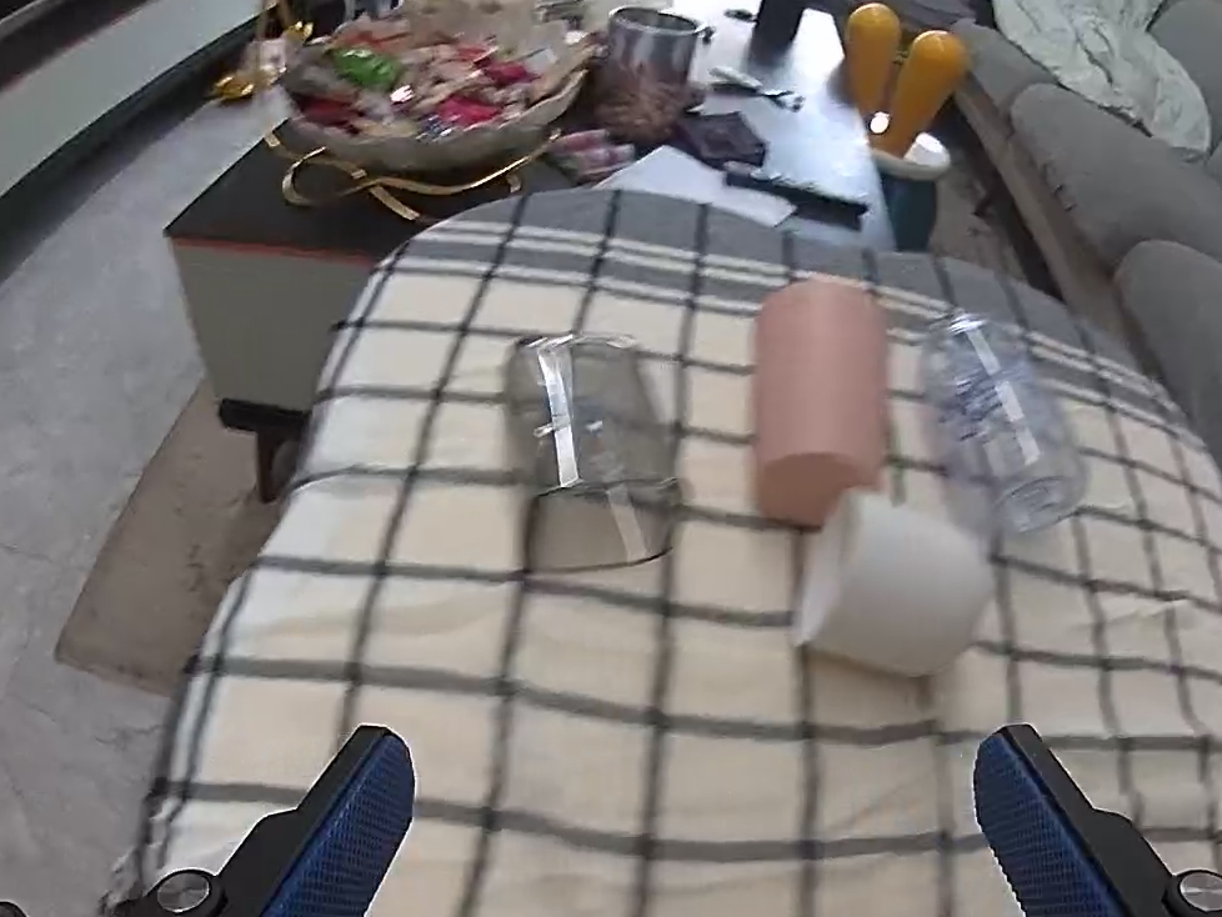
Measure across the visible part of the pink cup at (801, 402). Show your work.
True span ≈ 6.7 cm
Opposite edges: (750, 402), (889, 402)
Span in the image = 889 - 750 = 139 px
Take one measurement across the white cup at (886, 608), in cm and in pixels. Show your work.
True span ≈ 6.8 cm
Opposite edges: (865, 669), (921, 509)
Span in the image = √((921 - 865)² + (669 - 509)²) = 170 px
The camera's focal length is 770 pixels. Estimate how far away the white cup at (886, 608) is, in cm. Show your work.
Distance from the camera = focal length · true span / span in the image = 770 · 6.8 / 170 = 30.8 cm
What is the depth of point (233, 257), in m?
0.567
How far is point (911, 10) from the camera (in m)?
1.931
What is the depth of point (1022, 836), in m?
0.092
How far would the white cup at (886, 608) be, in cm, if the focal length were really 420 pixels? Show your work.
Distance from the camera = focal length · true span / span in the image = 420 · 6.8 / 170 = 16.8 cm
